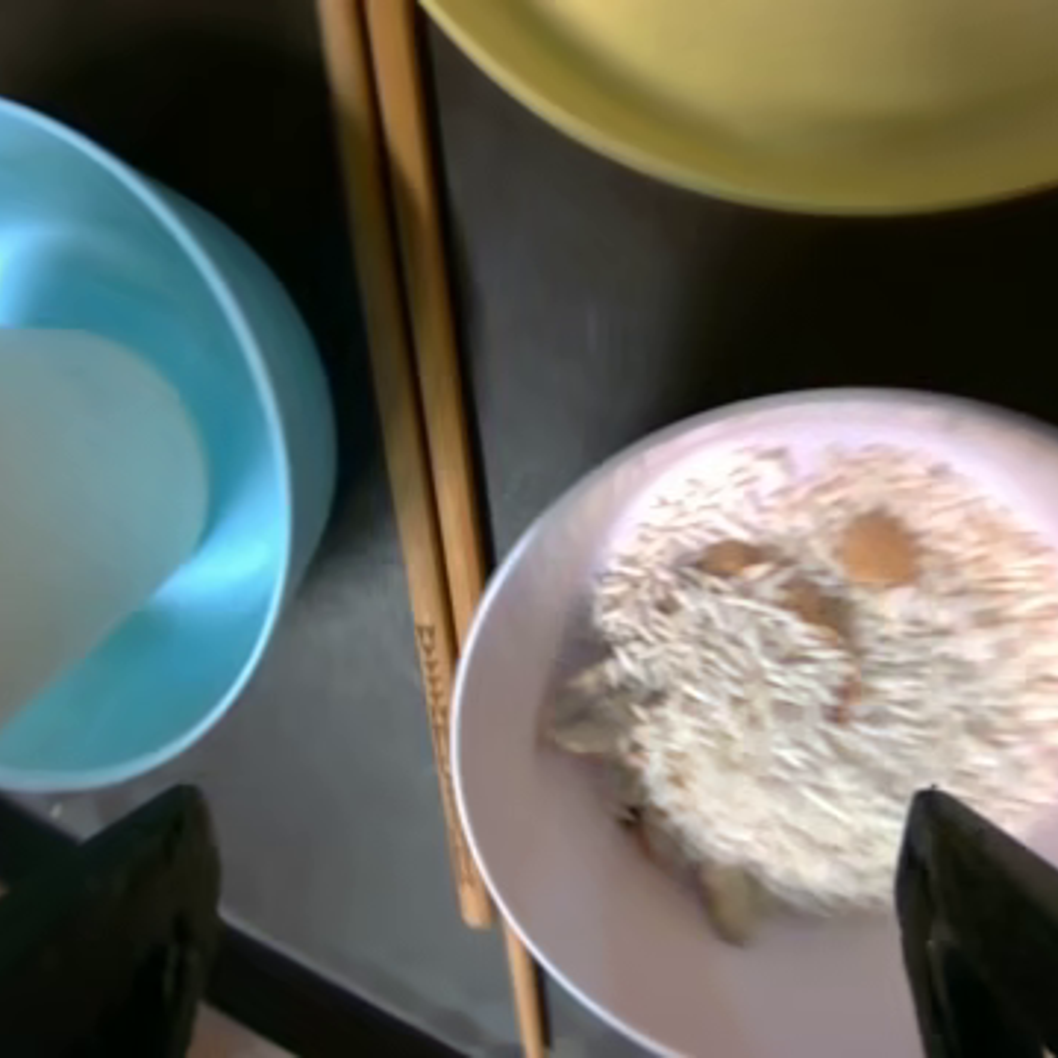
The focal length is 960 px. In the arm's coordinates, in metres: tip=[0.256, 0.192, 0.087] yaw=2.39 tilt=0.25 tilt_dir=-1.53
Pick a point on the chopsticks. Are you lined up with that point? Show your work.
Chopsticks: pixel (401, 442)
Going straight down, the gripper lands at: (637, 580)
Offset right in the image ≈ -0.047 m
Offset up in the image ≈ 0.026 m
Image right, in the arm's axes = (cos(yaw), sin(yaw)) = (cos(2.39), sin(2.39)) = (-0.731, 0.683)
Image up, in the arm's axes = (-sin(yaw), cos(yaw)) = (-0.683, -0.731)
Move = offset right × image right + offset up × image up = -0.047 × (-0.731, 0.683) + 0.026 × (-0.683, -0.731) = (0.017, -0.051) m
New position = tip + move = (0.256, 0.192) + (0.017, -0.051) = (0.273, 0.141) m
Distance to move = √(0.017² + (-0.051)²) = 0.054 m
Lined up (within 0.02 m)? 0.054 ≥ 0.02, so no
